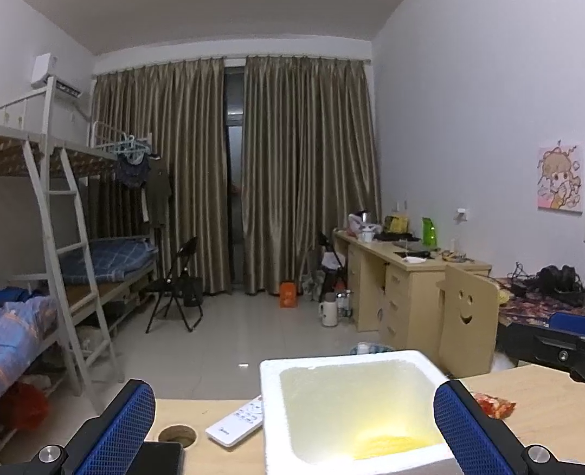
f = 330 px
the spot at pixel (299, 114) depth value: 3.5 meters.
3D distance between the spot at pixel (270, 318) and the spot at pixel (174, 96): 2.6 meters.
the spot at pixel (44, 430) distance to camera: 1.1 meters.
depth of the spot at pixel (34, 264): 2.3 meters.
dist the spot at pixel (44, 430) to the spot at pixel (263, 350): 1.6 meters.
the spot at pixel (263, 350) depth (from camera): 2.2 meters.
